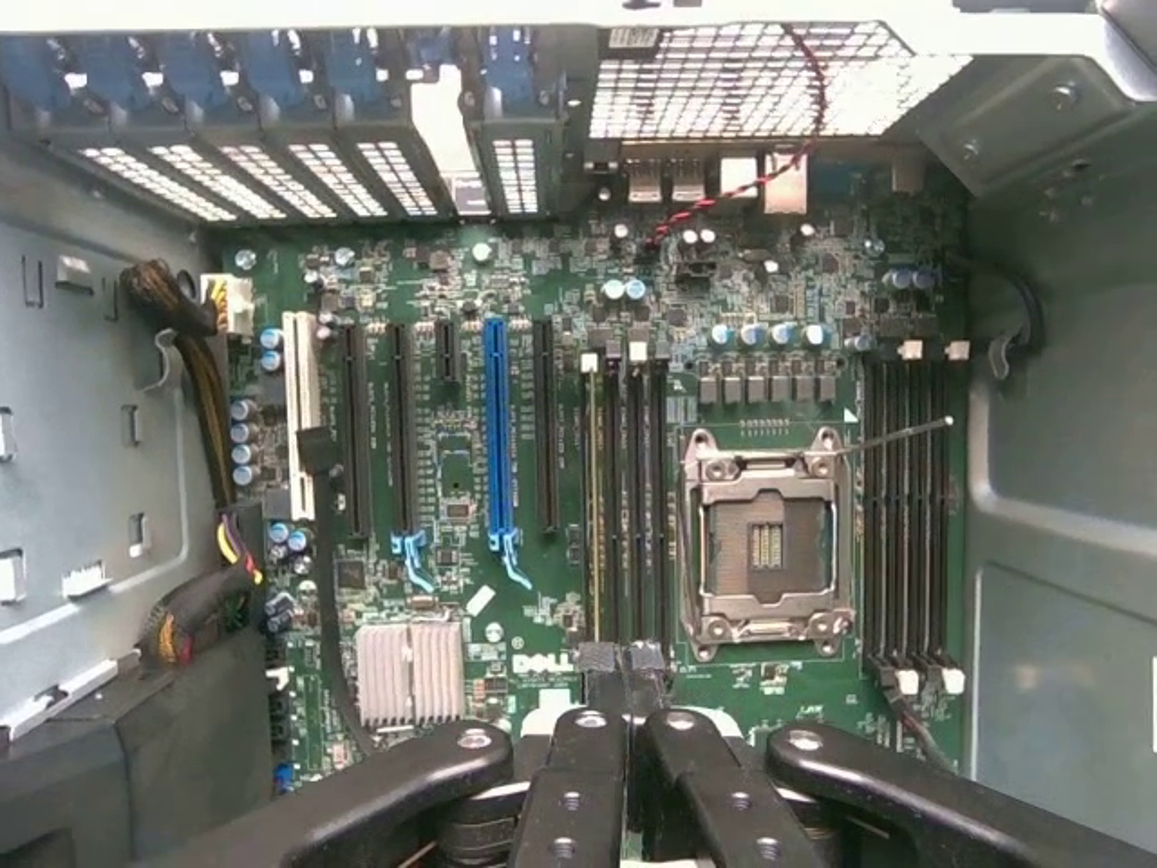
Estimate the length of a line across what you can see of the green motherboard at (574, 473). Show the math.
Real size ≈ 32.2 cm
Endpoints: (242, 492), (964, 452)
Size in pixels = √((964 − 242)² + (492 − 452)²) = 723 px
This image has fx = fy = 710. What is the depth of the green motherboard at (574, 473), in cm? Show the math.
Depth = focal length × real size / size in pixels = 710 × 32.2 / 723 = 31.6 cm
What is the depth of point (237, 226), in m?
0.300
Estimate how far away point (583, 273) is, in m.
0.309
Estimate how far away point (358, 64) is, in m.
0.188
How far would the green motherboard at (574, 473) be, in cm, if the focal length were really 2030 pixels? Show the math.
Depth = focal length × real size / size in pixels = 2030 × 32.2 / 723 = 90.4 cm
